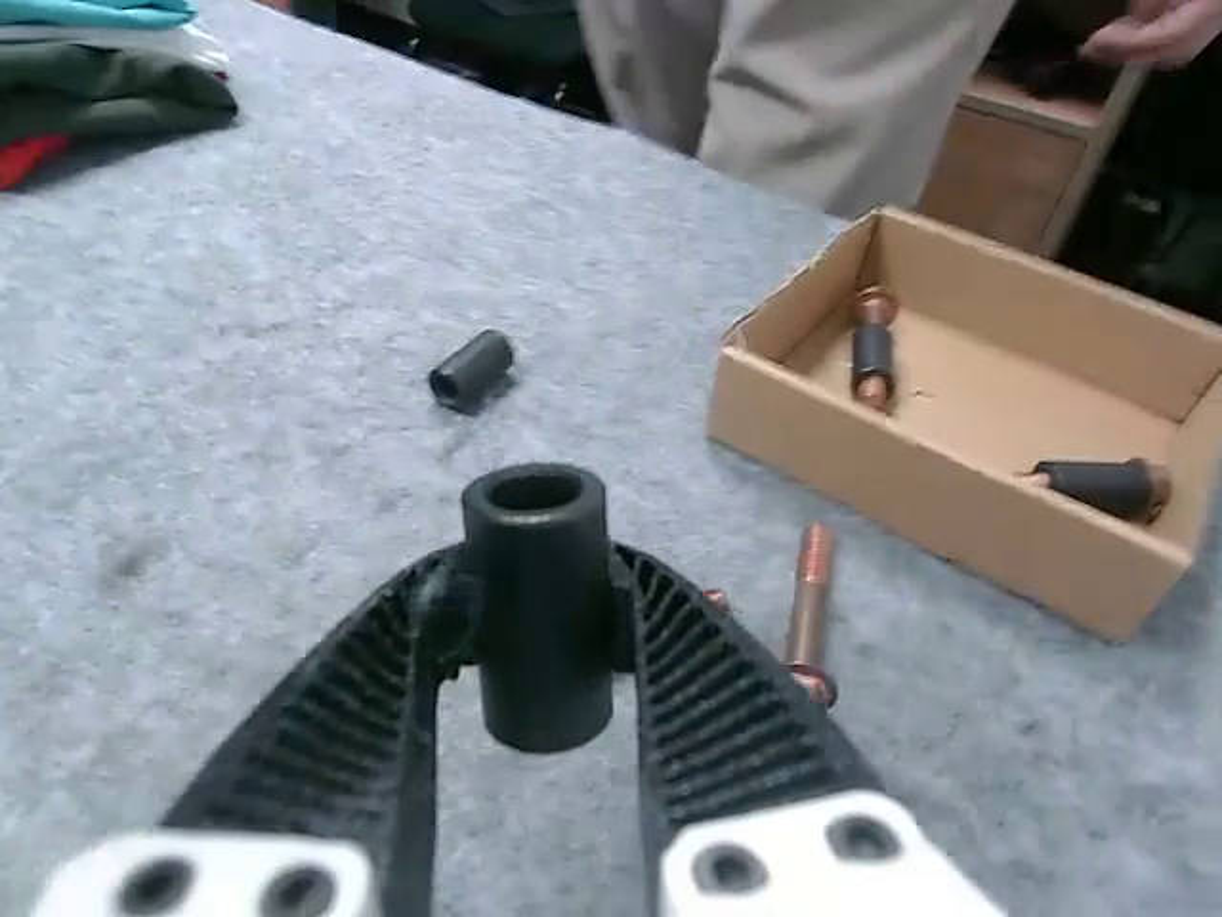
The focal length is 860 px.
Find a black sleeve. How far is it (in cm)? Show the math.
Location: (537, 600)
Edges: (528, 465), (557, 752)
Size in pixels = sqrt((557 - 528)^2 + (752 - 465)^2) = 288 px
Real size: about 4.3 cm
Depth = focal length * real size / size in pixels = 860 * 4.3 / 288 = 12.8 cm
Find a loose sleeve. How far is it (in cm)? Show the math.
Location: (470, 369)
Edges: (439, 403), (508, 340)
Size in pixels = sqrt((508 - 439)^2 + (403 - 340)^2) = 93 px
Real size: about 3.7 cm
Depth = focal length * real size / size in pixels = 860 * 3.7 / 93 = 34.2 cm
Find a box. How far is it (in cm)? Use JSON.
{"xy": [896, 480], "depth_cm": 28.1}
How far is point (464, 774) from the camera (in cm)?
21.9
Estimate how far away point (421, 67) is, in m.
0.583
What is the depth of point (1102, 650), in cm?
26.4
